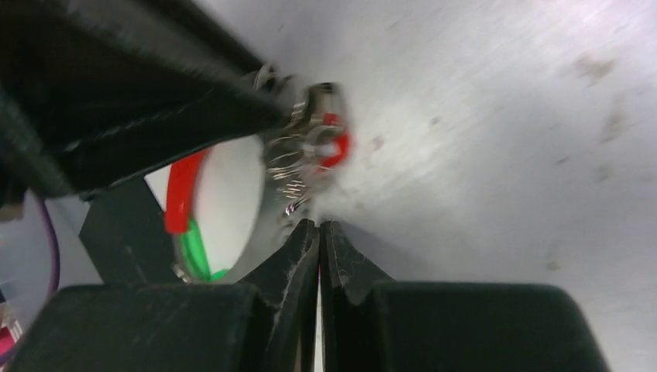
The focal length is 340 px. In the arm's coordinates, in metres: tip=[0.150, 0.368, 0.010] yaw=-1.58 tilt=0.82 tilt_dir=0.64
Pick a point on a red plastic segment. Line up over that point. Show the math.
Red plastic segment: pixel (184, 173)
Where the gripper would land: (324, 223)
Gap right in the picture ≈ -0.099 m
Gap up in the picture ≈ 0.011 m
Picture right, in the arm's axes = (cos(yaw), sin(yaw)) = (cos(-1.58), sin(-1.58)) = (-0.009, -1.000)
Picture up, in the arm's axes = (-sin(yaw), cos(yaw)) = (1.000, -0.009)
Move = gap right × picture right + gap up × picture up = -0.099 × (-0.009, -1.000) + 0.011 × (1.000, -0.009) = (0.012, 0.099) m
Goal = tip + move = (0.150, 0.368) + (0.012, 0.099) = (0.162, 0.467) m
Length of the move = √(0.012² + 0.099²) = 0.100 m
Lined up to begin with (within 0.02 m)? 0.100 ≥ 0.02, so no
